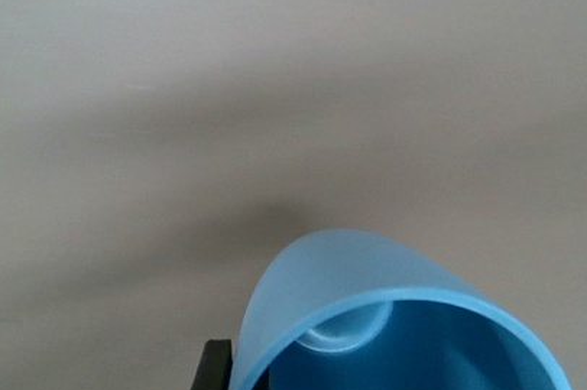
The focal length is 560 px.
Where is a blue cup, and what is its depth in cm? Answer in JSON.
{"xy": [360, 328], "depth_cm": 23.0}
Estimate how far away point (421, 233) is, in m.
0.346
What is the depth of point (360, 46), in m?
0.311
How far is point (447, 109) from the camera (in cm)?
32.8
